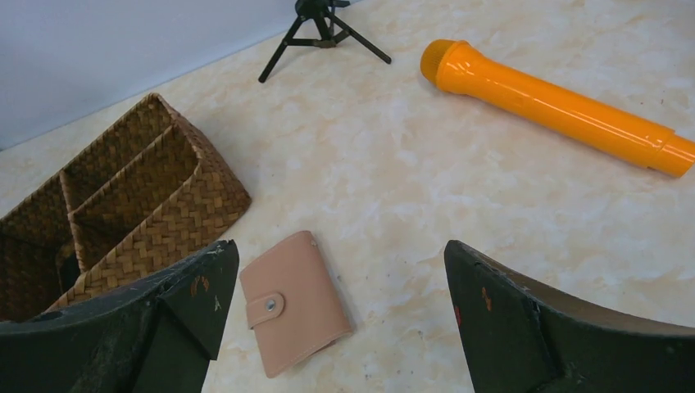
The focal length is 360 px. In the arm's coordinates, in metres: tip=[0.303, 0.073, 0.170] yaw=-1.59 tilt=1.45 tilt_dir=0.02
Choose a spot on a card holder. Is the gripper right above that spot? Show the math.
Card holder: pixel (295, 303)
Spot straight below the gripper: (418, 329)
Error right in the picture: about -0.094 m
Error up in the picture: about 0.024 m
Picture right, in the arm's axes = (cos(yaw), sin(yaw)) = (cos(-1.59), sin(-1.59)) = (-0.019, -1.000)
Picture up, in the arm's axes = (-sin(yaw), cos(yaw)) = (1.000, -0.019)
Move = error right * picture right + error up * picture up = -0.094 * (-0.019, -1.000) + 0.024 * (1.000, -0.019) = (0.026, 0.094) m
Goal = tip + move = (0.303, 0.073) + (0.026, 0.094) = (0.329, 0.167) m
Distance to move = sqrt(0.026^2 + 0.094^2) = 0.098 m
Lined up (within 0.02 m)? 0.098 >= 0.02, so no
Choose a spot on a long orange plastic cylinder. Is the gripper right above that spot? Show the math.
Long orange plastic cylinder: pixel (557, 106)
Spot straight below the gripper: (418, 329)
Error right in the picture: about 0.139 m
Error up in the picture: about 0.152 m
Picture right, in the arm's axes = (cos(yaw), sin(yaw)) = (cos(-1.59), sin(-1.59)) = (-0.019, -1.000)
Picture up, in the arm's axes = (-sin(yaw), cos(yaw)) = (1.000, -0.019)
Move = error right * picture right + error up * picture up = 0.139 * (-0.019, -1.000) + 0.152 * (1.000, -0.019) = (0.149, -0.142) m
Goal = tip + move = (0.303, 0.073) + (0.149, -0.142) = (0.452, -0.069) m
Distance to move = sqrt(0.149^2 + (-0.142)^2) = 0.206 m
Lined up (within 0.02 m)? 0.206 >= 0.02, so no
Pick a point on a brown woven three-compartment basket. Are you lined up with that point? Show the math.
Brown woven three-compartment basket: pixel (176, 208)
Spot straight below the gripper: (418, 329)
Error right in the picture: about -0.201 m
Error up in the picture: about 0.112 m
Picture right, in the arm's axes = (cos(yaw), sin(yaw)) = (cos(-1.59), sin(-1.59)) = (-0.019, -1.000)
Picture up, in the arm's axes = (-sin(yaw), cos(yaw)) = (1.000, -0.019)
Move = error right * picture right + error up * picture up = -0.201 * (-0.019, -1.000) + 0.112 * (1.000, -0.019) = (0.116, 0.199) m
Goal = tip + move = (0.303, 0.073) + (0.116, 0.199) = (0.419, 0.272) m
Distance to move = sqrt(0.116^2 + 0.199^2) = 0.230 m
Lined up (within 0.02 m)? 0.230 >= 0.02, so no
